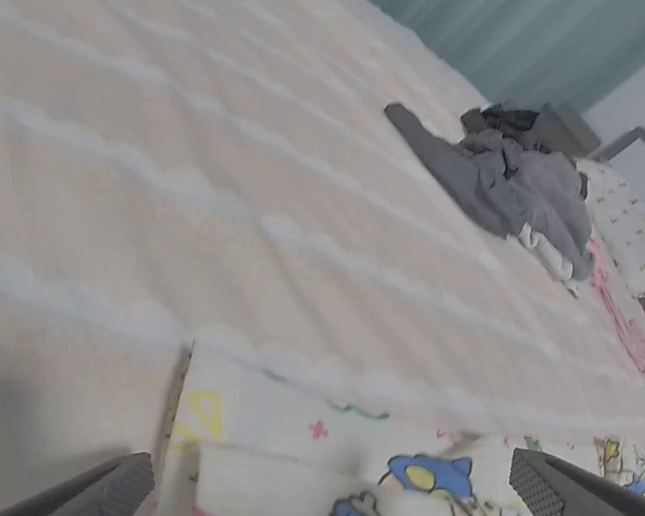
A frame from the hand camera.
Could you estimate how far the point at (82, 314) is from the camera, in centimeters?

~11.8 cm.

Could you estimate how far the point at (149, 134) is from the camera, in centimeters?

~18.3 cm.

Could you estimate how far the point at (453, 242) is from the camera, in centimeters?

~33.1 cm.

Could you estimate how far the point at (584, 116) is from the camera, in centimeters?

~167.4 cm.

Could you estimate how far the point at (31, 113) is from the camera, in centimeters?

~14.4 cm.

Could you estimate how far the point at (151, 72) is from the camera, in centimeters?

~21.1 cm.

